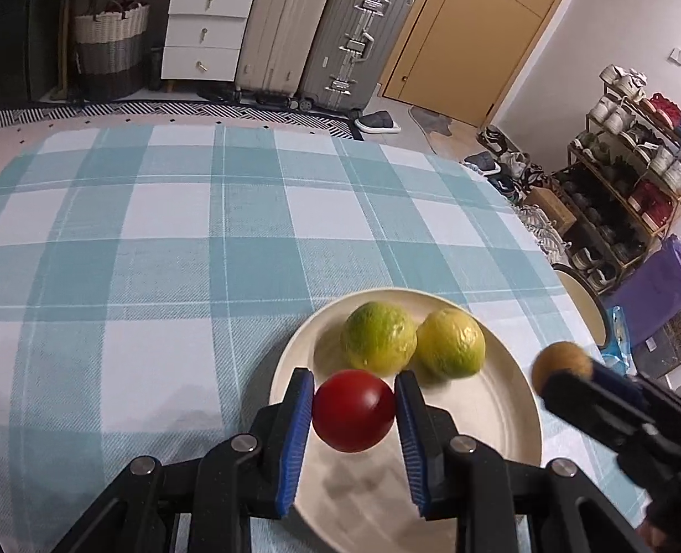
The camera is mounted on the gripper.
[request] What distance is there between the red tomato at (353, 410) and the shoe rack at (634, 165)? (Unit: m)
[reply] 2.12 meters
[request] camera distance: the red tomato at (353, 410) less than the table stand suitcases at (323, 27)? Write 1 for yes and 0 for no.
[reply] 1
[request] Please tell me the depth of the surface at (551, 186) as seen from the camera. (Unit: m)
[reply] 1.78 meters
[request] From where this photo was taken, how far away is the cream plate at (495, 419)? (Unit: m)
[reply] 0.26 meters
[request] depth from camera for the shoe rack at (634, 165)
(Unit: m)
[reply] 1.29 meters
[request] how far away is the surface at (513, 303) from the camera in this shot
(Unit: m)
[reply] 0.38 meters
